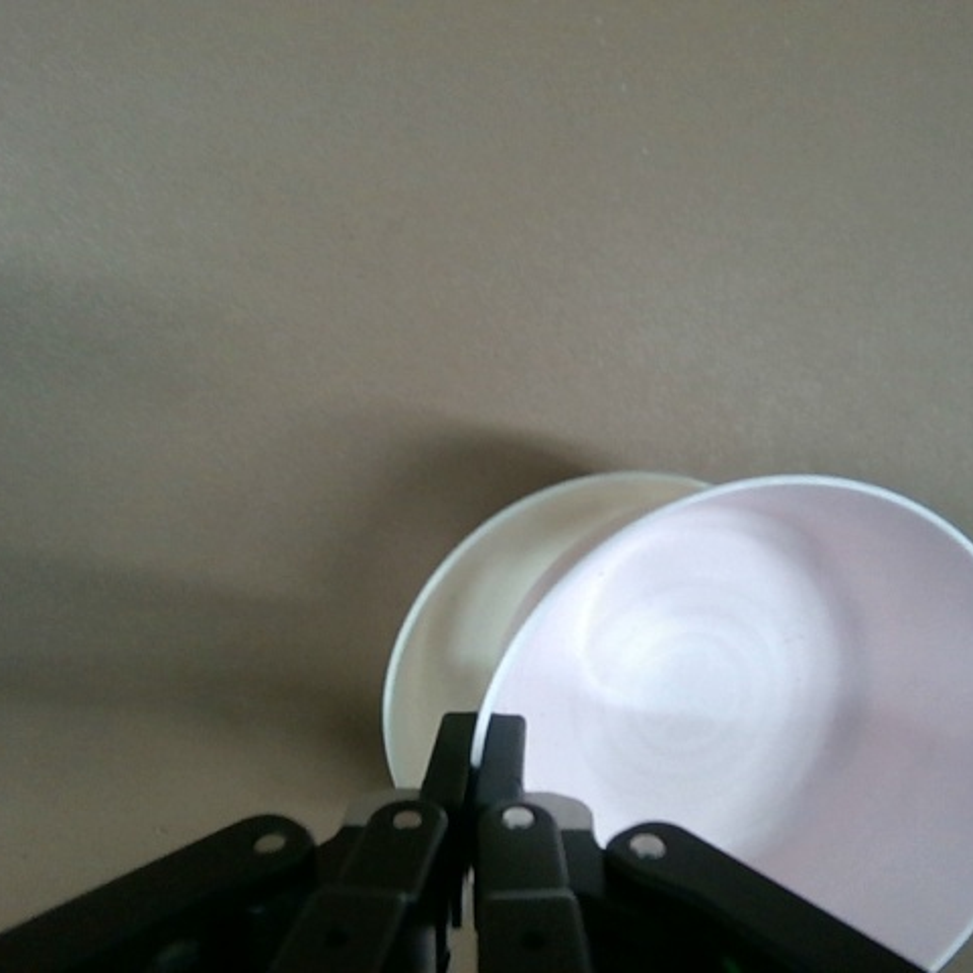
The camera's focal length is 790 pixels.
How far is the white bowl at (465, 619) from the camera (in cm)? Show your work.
Actual span ≈ 9.6 cm
Edges: (384, 721), (622, 472)
Span in the image = √((622 - 384)² + (721 - 472)²) = 344 px
Distance = focal length × actual span / span in the image = 790 × 9.6 / 344 = 22.0 cm
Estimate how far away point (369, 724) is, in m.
0.225
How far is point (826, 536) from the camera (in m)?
0.181
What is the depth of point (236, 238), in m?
0.199
